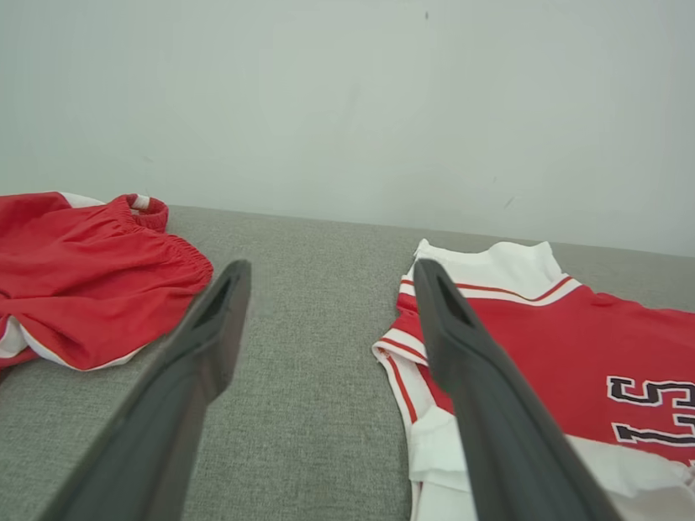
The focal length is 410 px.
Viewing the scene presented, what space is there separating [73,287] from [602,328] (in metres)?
0.372

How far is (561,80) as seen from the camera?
551 mm

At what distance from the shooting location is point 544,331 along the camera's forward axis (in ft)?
0.996

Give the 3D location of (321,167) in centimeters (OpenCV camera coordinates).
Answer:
(-3.9, -13.6, 59.0)

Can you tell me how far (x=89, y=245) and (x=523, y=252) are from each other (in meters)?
0.348

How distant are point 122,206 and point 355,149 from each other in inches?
13.33

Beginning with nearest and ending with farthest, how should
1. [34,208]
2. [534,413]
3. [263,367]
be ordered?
[534,413] → [263,367] → [34,208]

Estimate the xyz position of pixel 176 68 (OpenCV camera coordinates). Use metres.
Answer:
(-0.231, -0.259, 0.519)

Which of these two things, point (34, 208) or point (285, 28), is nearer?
point (34, 208)

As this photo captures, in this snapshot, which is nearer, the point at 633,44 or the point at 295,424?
the point at 295,424

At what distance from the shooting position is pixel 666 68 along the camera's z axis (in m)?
0.549

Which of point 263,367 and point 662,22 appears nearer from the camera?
point 263,367

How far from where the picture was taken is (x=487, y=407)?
7.0cm

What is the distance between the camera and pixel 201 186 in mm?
594

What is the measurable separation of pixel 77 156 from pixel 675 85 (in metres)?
0.857

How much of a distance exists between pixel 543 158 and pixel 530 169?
23 mm

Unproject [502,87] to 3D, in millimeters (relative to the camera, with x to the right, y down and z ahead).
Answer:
(210, -236, 552)

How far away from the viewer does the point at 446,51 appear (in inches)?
20.78

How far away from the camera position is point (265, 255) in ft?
1.187

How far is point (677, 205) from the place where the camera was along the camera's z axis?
645 mm

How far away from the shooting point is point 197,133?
0.559 metres

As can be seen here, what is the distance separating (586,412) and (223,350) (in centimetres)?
24.2

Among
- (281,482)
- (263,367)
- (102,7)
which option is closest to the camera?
(281,482)
